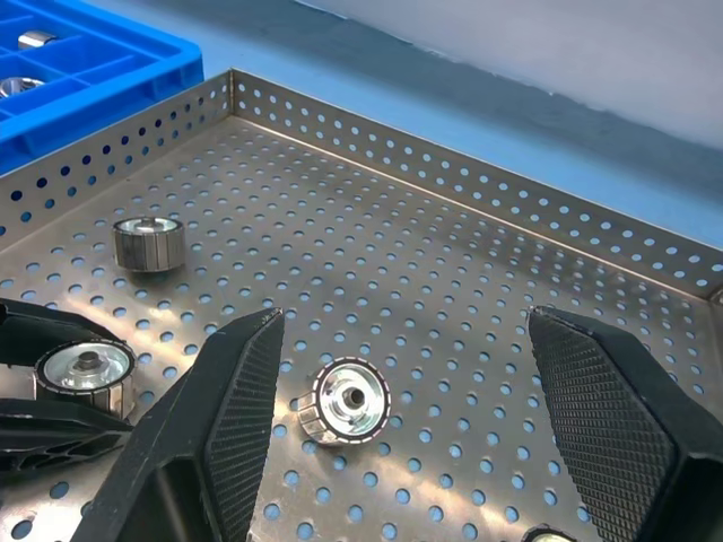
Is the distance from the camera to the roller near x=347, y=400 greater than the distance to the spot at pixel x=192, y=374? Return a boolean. True
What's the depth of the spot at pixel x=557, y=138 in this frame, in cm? 53.0 cm, roughly.
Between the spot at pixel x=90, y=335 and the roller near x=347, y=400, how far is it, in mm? It comes to 120 mm.
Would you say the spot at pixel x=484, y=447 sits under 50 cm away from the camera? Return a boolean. True
